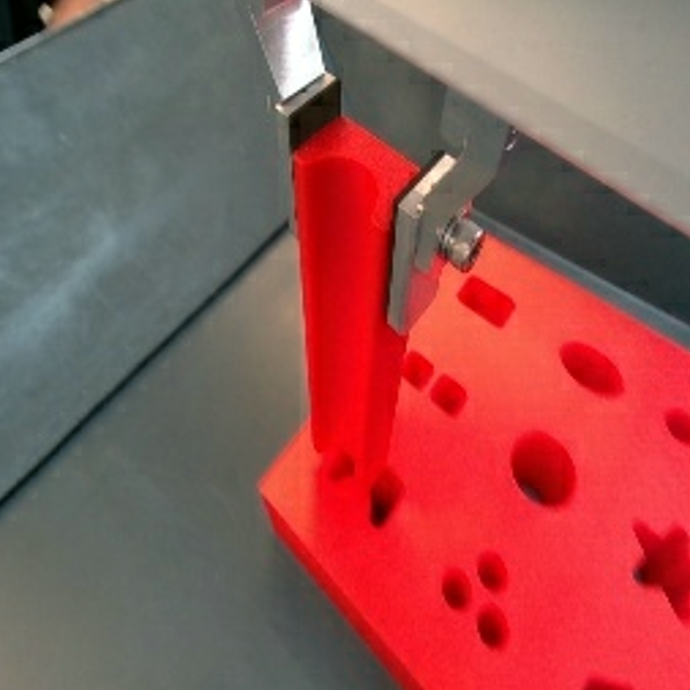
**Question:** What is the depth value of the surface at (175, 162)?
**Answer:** about 38.0 centimeters

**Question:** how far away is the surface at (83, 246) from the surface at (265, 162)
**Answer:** about 17.7 centimeters

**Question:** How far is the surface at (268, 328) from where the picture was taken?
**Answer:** about 35.9 centimeters

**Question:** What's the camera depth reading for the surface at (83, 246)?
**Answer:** about 33.7 centimeters

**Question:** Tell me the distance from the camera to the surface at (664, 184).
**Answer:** about 6.3 centimeters

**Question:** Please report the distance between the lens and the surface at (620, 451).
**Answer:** about 24.0 centimeters

